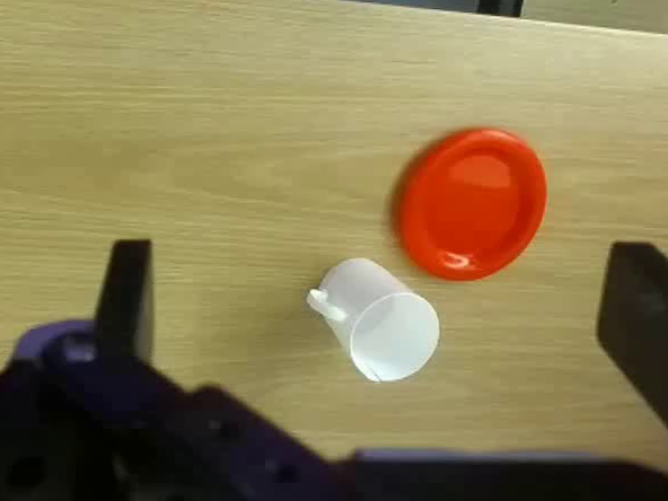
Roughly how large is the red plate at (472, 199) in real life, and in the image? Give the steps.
Actual size ≈ 13.1 cm
Edges: (472, 130), (472, 279)
Apparent size = 279 − 130 = 149 px
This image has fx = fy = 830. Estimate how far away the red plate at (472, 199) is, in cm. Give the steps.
Distance from the camera = focal length × actual size / apparent size = 830 × 13.1 / 149 = 73.0 cm
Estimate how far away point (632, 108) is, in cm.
72.0
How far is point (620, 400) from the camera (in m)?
0.805
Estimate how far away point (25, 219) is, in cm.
62.8
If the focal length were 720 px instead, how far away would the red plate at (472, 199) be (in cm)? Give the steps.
Distance from the camera = focal length × actual size / apparent size = 720 × 13.1 / 149 = 63.3 cm
